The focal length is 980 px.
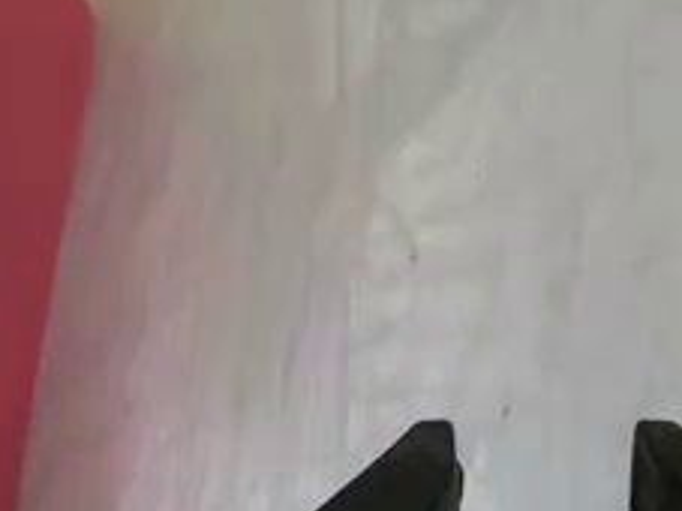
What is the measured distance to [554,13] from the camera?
22.4 cm

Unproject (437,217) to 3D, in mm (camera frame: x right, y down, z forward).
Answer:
(21, -8, 209)

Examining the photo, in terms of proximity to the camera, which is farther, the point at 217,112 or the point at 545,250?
the point at 217,112

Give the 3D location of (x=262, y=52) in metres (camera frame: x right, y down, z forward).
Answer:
(-0.018, -0.049, 0.242)

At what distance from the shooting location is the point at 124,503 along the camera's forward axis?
199 mm

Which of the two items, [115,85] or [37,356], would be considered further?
[115,85]

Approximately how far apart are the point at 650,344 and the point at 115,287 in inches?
4.59

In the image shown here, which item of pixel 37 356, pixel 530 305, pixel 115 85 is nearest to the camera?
pixel 530 305

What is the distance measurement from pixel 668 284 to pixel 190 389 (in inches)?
3.94

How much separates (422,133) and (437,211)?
20 millimetres

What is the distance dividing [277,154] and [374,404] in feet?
0.21

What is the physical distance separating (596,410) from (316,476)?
56mm

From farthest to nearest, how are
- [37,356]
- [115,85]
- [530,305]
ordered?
[115,85]
[37,356]
[530,305]

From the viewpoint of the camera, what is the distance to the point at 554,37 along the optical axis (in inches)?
8.70

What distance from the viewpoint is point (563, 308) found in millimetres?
191

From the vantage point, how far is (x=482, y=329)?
19.4 centimetres

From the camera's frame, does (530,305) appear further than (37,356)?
No

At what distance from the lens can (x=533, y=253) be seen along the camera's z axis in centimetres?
19.9

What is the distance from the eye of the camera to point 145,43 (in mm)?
253

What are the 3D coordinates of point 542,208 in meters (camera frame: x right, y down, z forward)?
(0.043, -0.010, 0.203)

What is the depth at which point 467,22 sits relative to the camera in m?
0.23

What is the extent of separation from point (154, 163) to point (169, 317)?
4.0 centimetres

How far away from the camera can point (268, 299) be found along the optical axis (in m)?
0.21
